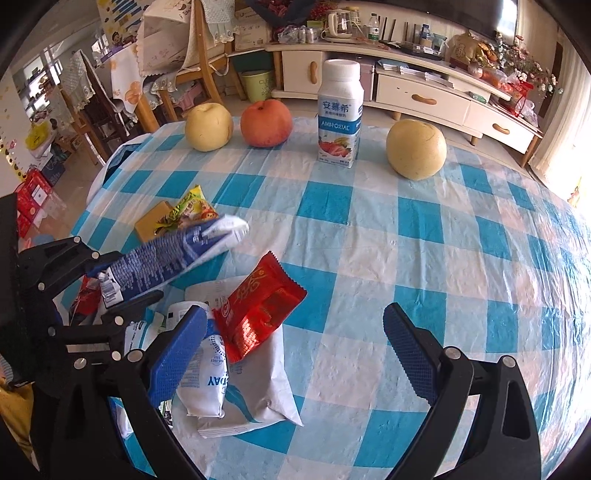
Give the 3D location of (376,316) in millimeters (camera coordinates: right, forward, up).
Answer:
(69, 183, -63)

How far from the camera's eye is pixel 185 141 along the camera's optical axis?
1.207ft

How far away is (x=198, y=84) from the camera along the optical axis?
144.3 centimetres

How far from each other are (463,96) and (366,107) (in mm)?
640

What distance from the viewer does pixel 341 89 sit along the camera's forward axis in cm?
19.7

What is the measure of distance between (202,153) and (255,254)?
0.226 meters

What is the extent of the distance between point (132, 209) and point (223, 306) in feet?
0.800

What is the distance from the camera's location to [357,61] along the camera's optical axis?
90.8cm

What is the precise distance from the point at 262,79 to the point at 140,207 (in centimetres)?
137.3

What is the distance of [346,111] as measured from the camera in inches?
8.45

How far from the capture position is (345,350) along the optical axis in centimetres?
17.1

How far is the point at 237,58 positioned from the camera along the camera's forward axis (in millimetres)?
1085

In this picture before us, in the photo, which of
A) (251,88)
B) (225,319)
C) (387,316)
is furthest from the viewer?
(251,88)

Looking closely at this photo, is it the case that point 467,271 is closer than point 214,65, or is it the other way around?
point 467,271

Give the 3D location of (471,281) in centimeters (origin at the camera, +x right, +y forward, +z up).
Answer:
(18.3, 18.5, -3.9)

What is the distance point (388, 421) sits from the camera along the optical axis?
0.433ft

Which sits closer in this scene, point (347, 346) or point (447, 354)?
point (447, 354)

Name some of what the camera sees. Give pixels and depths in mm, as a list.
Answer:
- milk bottle [340, 111]: 217 mm
- red wrapper [259, 307]: 155 mm
- red apple [266, 124]: 279 mm
- blue-checked tablecloth [406, 229]: 226 mm
